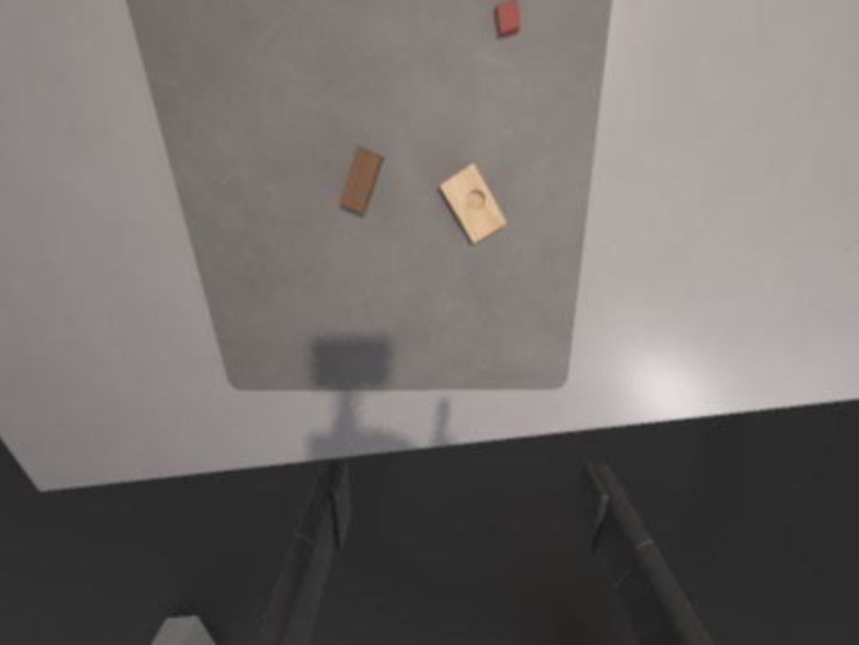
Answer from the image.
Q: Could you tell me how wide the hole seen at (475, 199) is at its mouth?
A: 1.8 cm.
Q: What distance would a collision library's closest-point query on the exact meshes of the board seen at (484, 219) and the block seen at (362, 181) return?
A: 5.7 cm.
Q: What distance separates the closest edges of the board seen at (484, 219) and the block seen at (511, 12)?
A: 9.8 cm.
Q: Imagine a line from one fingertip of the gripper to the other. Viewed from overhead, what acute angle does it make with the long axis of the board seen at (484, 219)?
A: 57°.
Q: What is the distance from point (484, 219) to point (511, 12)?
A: 16.0 cm.
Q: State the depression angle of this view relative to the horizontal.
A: 67°.
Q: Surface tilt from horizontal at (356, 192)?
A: 0°.
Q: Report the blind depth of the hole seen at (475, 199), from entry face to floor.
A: 0.8 cm.
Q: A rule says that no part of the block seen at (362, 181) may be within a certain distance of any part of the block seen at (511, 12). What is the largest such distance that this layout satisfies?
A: 13.5 cm.
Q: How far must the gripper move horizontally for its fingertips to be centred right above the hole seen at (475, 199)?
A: 5.9 cm.
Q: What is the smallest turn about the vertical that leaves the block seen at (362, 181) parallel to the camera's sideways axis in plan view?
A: 68°.
